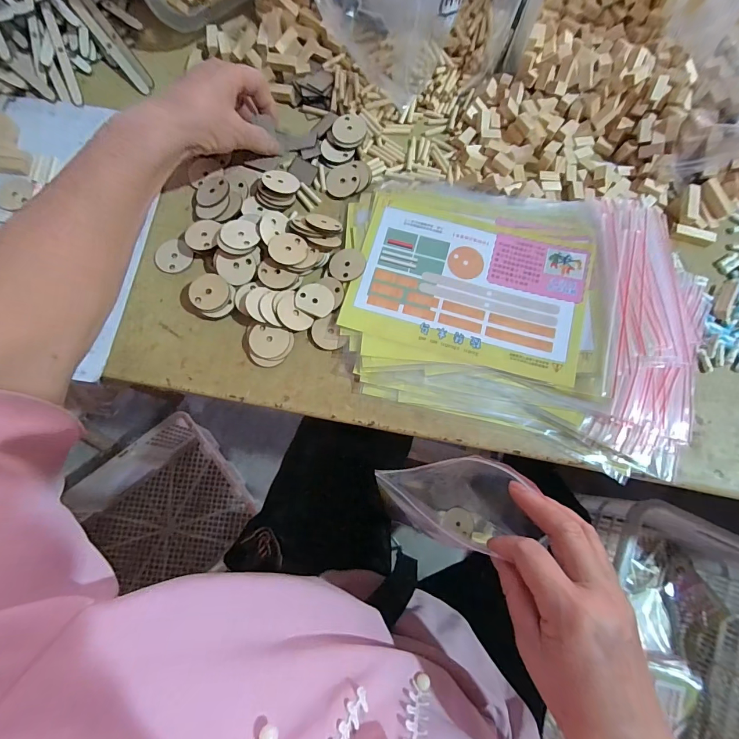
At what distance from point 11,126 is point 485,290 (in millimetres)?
509

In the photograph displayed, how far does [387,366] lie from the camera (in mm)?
334

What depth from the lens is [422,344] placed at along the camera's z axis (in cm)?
33.6

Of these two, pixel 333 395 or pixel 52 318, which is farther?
pixel 333 395

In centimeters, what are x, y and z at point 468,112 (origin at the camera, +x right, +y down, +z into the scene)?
(10.3, -26.7, 38.9)

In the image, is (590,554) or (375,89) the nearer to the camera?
(590,554)

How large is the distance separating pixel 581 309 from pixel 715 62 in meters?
0.288

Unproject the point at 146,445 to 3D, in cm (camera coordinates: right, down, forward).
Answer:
(-55.1, 18.9, 92.7)

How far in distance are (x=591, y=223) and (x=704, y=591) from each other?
108.4 centimetres

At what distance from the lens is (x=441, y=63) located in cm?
39.2

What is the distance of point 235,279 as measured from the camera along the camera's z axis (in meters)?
0.346

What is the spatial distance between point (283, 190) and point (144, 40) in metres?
0.267

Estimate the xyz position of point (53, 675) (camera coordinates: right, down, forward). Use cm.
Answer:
(-13.8, 13.4, 16.4)

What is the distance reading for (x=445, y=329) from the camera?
0.340 meters

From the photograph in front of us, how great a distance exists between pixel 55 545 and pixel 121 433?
102.8 cm

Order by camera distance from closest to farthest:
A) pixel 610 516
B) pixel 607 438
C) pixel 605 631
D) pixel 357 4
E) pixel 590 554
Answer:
pixel 605 631 < pixel 590 554 < pixel 607 438 < pixel 357 4 < pixel 610 516

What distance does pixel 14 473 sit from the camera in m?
0.206

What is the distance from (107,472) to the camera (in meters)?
0.881

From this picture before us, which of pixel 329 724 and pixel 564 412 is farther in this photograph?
pixel 564 412

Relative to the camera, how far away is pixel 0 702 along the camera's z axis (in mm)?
149

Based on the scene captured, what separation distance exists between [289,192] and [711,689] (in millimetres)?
1346

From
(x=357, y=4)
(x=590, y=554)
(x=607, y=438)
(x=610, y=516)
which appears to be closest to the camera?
(x=590, y=554)

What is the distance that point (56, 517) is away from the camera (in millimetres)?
220
